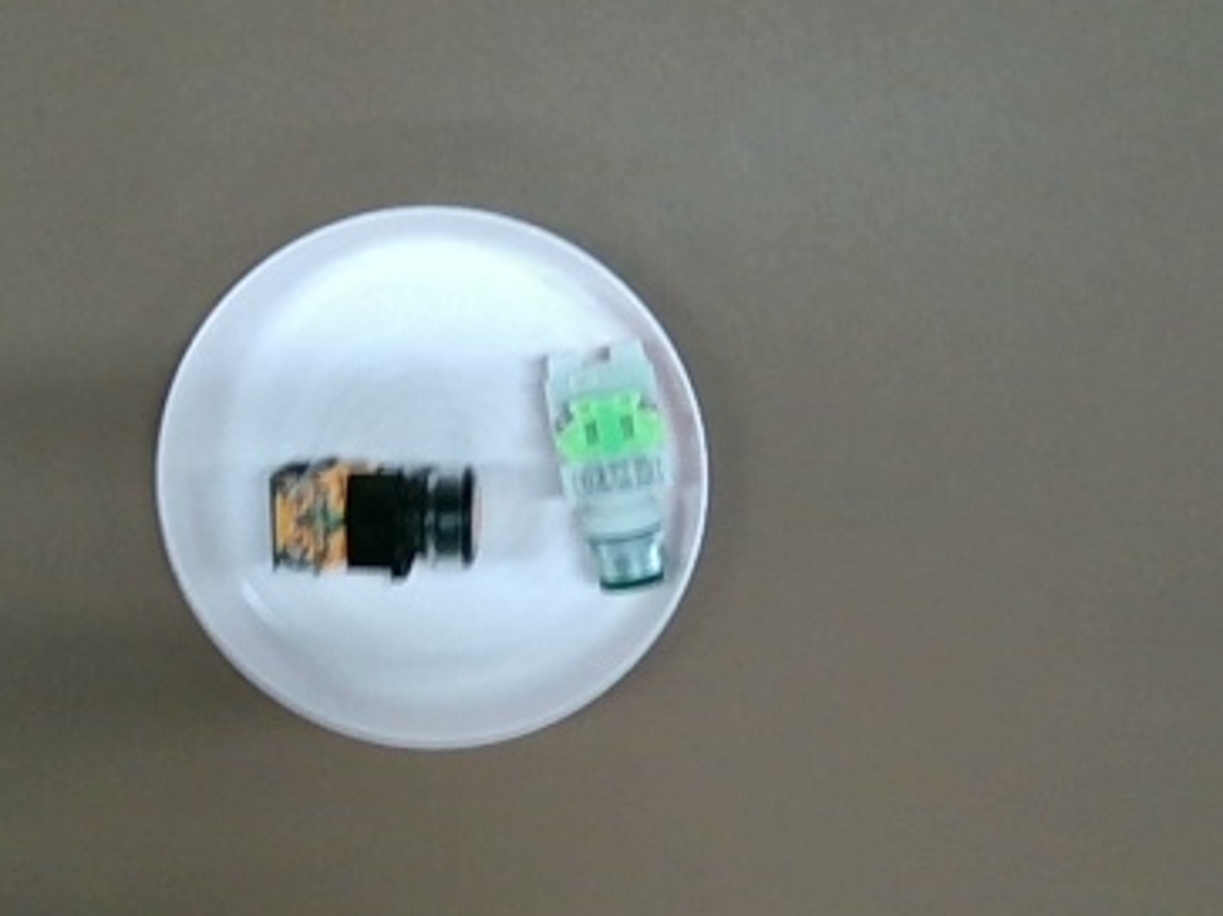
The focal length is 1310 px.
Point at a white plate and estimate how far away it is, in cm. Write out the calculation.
Location: (395, 335)
Opposite edges: (160, 476), (705, 476)
Size in pixels = 705 - 160 = 545 px
Physical size: about 18.3 cm
Depth = focal length * physical size / size in pixels = 1310 * 18.3 / 545 = 44.0 cm
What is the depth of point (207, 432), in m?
0.44
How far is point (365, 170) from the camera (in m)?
0.43
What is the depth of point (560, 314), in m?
0.44
